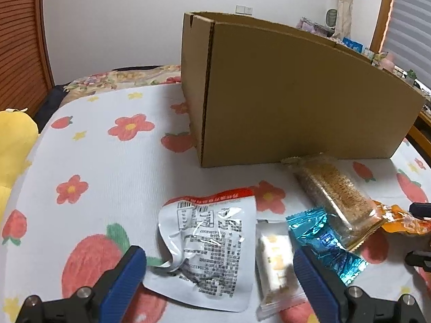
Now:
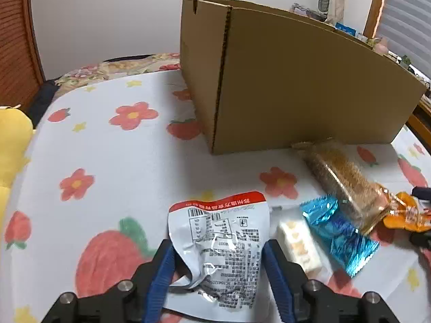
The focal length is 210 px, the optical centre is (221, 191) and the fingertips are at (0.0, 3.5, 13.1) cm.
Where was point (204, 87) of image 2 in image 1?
[196, 100]
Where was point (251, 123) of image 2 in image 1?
[239, 137]
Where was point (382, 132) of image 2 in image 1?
[380, 146]
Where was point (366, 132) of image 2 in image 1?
[363, 147]
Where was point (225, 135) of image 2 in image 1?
[214, 147]
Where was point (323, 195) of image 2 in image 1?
[311, 209]
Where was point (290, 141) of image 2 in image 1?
[281, 156]
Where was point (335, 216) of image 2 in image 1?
[323, 232]
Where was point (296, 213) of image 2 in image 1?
[281, 227]
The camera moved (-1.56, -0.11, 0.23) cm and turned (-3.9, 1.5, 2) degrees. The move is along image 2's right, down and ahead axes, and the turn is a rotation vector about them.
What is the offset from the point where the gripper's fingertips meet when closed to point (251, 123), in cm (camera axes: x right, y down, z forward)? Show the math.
Same point in image 1: (239, 137)
Lens distortion: too large to triangulate
Depth by eye ≈ 16.0 cm
Right of the camera ≈ 2.4 cm
Down from the camera ≈ -5.5 cm
Offset = (right, down, depth) - fingertips = (2.4, -5.5, 16.0) - (0.0, 3.5, 13.1) = (2.4, -9.0, 2.9) cm
Between the fingers? no
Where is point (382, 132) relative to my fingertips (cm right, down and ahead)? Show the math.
Same point in image 1: (380, 146)
Lens distortion: too large to triangulate
Depth by eye ≈ 21.9 cm
Right of the camera ≈ 22.4 cm
Down from the camera ≈ -8.3 cm
Offset = (right, down, depth) - fingertips = (22.4, -8.3, 21.9) - (0.0, 3.5, 13.1) = (22.4, -11.8, 8.8) cm
Between the fingers? no
